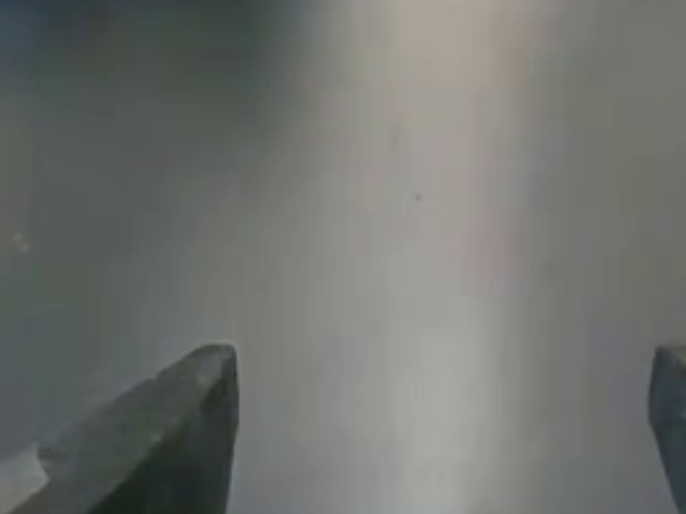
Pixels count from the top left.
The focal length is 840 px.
Kindly provide the distance between point <79, 76> and point <383, 328>. [cm] Number only.
=> 10.8
Give me the range from the camera to point <339, 512>. [cm] Number only.
=> 18.4
Could you estimate how far point <617, 375> is from the camera? [cm] Number only.
=> 20.0
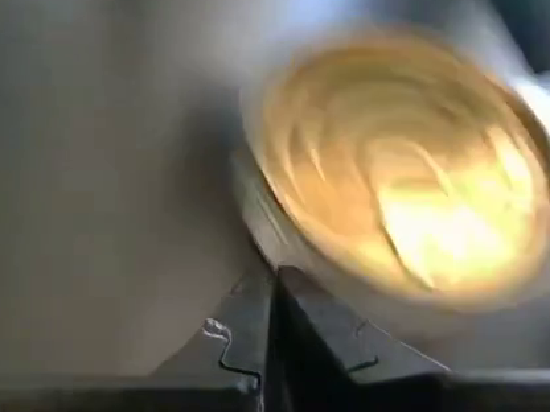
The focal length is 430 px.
Kindly provide the distance between the tin @ <399, 165> and point <487, 390>. [cm] Number only.
=> 10.0
Give me the range from the camera to the tin @ <399, 165>. [cm] Number only.
=> 13.0
Could you estimate how far point <168, 182> is from the camera? [cm] Number only.
=> 15.2
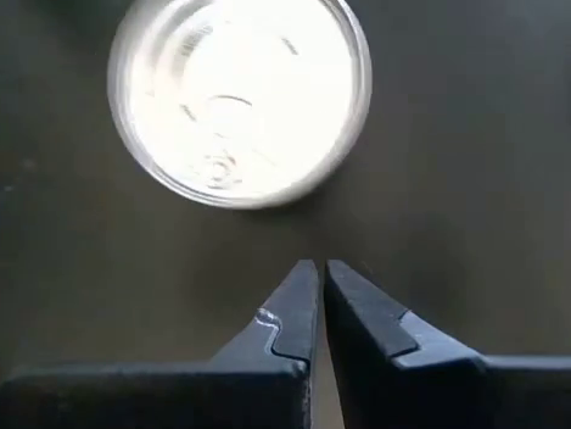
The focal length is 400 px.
Kindly provide the distance between point <144, 319> and point <152, 252>. [cm] Number only.
=> 2.8
Give me the range from the camera to point <485, 183>. [cm] Number only.
=> 15.5
Could you estimate how far point <479, 96> is from the camera? [cm] Number only.
=> 15.6
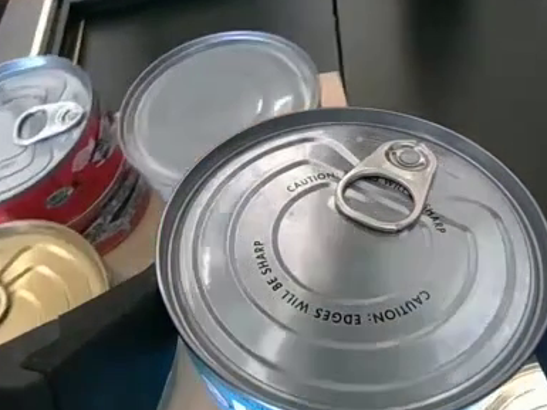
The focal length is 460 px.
Kindly provide the distance between the plain silver lid @ <215, 90> and point <213, 264>. [cm] Number only.
=> 12.4
Give me the range from the camera to the red-labelled tin @ <3, 132>. [cm] Number only.
=> 21.5
Could you estimate how far the plain silver lid @ <215, 90> is from the camera? [cm] Number only.
=> 20.1
